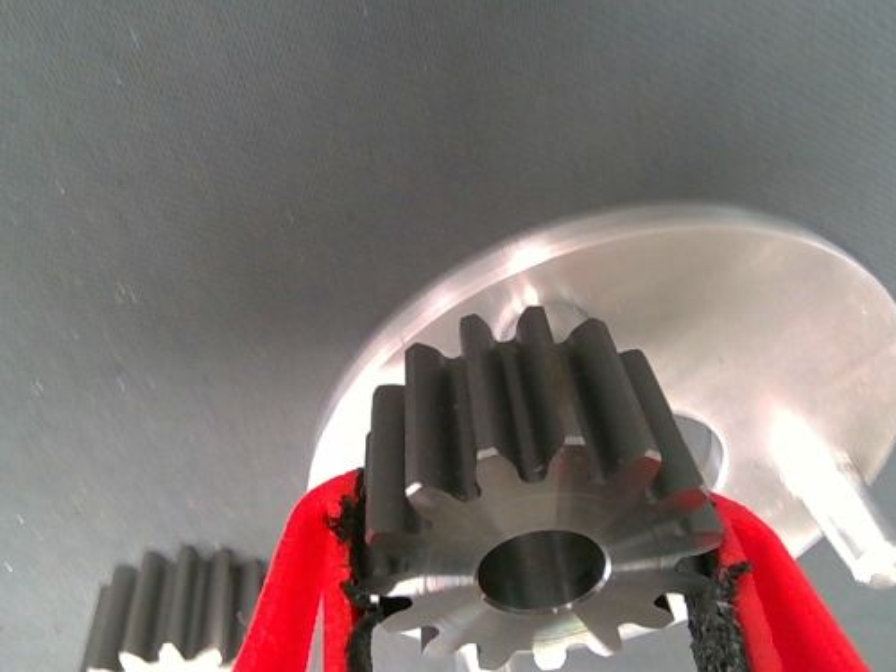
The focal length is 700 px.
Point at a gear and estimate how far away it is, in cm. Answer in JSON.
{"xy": [538, 508], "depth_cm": 7.5}
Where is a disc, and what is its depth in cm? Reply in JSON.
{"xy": [773, 337], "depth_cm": 14.0}
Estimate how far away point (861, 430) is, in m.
0.161
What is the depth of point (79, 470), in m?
0.136
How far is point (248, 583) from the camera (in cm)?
15.9
